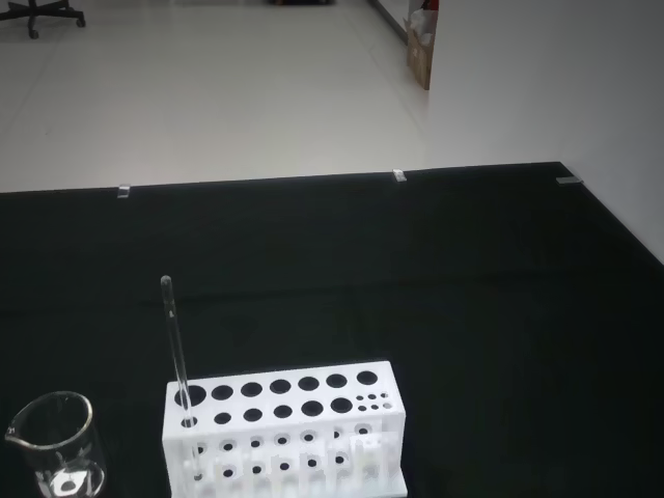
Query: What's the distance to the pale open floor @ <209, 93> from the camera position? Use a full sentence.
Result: Measured from the camera, the pale open floor @ <209, 93> is 329.4 cm away.
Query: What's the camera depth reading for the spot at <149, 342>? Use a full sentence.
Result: Along the camera's viewing axis, the spot at <149, 342> is 80.8 cm out.
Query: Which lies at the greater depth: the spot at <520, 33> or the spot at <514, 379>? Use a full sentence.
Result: Of the spot at <520, 33> and the spot at <514, 379>, the one with the larger depth is the spot at <520, 33>.
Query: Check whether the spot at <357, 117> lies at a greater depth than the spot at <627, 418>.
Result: Yes.
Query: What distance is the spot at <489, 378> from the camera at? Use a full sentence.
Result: Along the camera's viewing axis, the spot at <489, 378> is 77.5 cm out.
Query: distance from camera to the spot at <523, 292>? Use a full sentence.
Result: The spot at <523, 292> has a depth from the camera of 91.9 cm.
